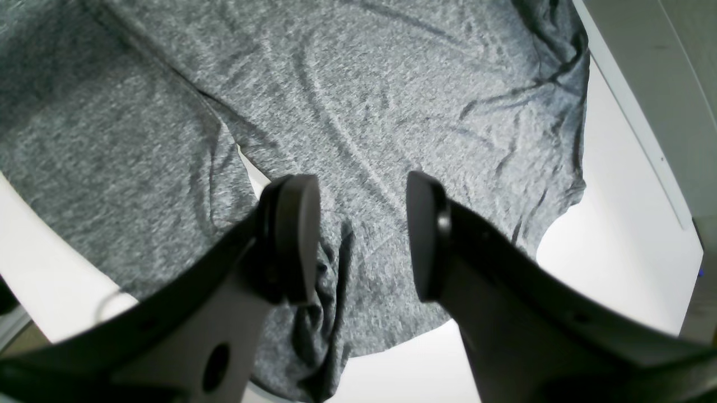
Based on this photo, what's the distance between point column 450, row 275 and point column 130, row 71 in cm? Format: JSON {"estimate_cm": 27.2}
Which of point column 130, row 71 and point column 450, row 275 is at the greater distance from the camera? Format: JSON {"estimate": "point column 130, row 71"}
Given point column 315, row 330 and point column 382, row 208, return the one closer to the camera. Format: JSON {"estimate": "point column 315, row 330"}
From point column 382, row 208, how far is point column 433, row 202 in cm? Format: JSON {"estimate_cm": 21.1}
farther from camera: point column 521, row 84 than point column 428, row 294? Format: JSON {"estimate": true}
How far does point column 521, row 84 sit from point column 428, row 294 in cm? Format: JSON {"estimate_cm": 42.0}
